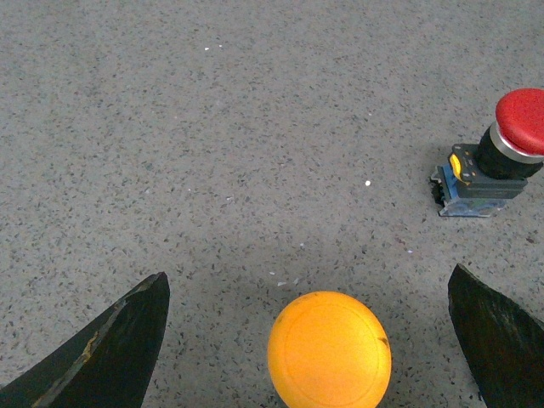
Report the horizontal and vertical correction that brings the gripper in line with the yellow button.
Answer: 0.8 centimeters right, 1.4 centimeters down
